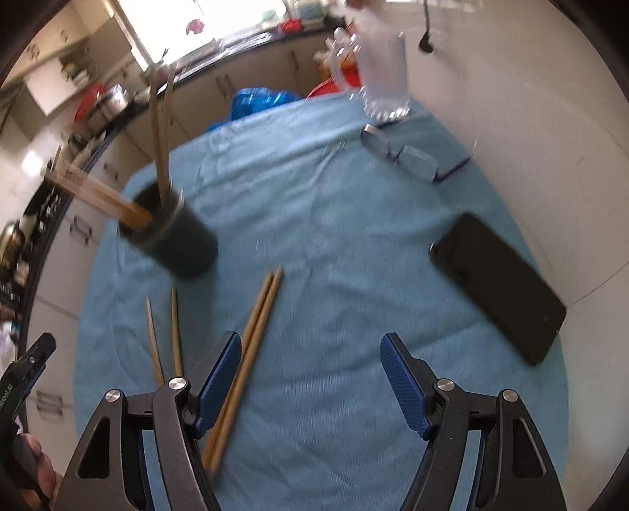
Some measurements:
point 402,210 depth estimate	9 inches
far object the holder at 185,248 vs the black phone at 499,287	the holder
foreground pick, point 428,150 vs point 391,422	point 391,422
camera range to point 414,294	8 inches
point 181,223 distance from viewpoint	8 inches
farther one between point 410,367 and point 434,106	point 434,106
